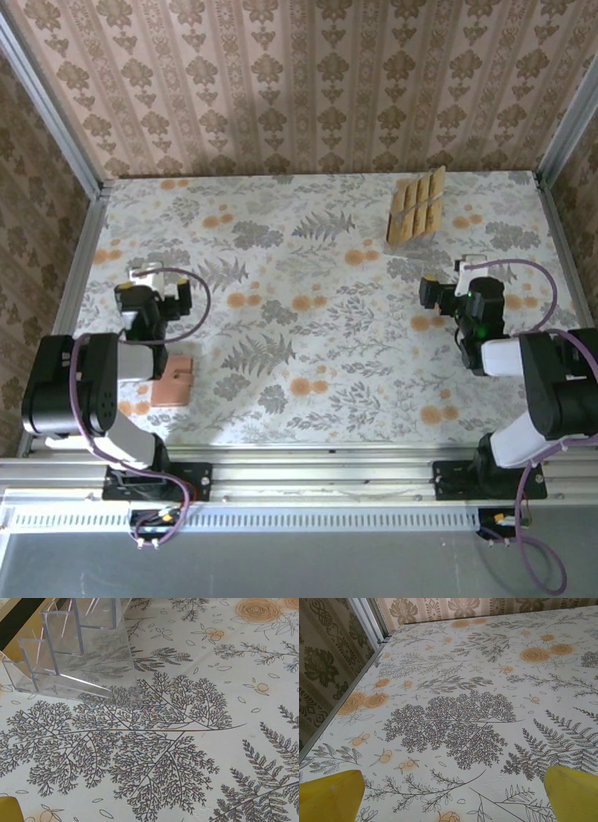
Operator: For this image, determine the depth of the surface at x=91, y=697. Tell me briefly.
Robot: From the viewpoint of this photo, the surface at x=91, y=697 is 8.7in away.
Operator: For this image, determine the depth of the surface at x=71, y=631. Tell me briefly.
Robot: From the viewpoint of this photo, the surface at x=71, y=631 is 6.9in away.
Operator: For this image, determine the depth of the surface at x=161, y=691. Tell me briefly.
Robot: From the viewpoint of this photo, the surface at x=161, y=691 is 8.6in away.
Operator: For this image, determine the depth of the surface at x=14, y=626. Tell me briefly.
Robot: From the viewpoint of this photo, the surface at x=14, y=626 is 8.5in away.
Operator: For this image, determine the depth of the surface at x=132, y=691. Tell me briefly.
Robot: From the viewpoint of this photo, the surface at x=132, y=691 is 8.4in away.
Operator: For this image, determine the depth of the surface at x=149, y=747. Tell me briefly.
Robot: From the viewpoint of this photo, the surface at x=149, y=747 is 7.5in away.
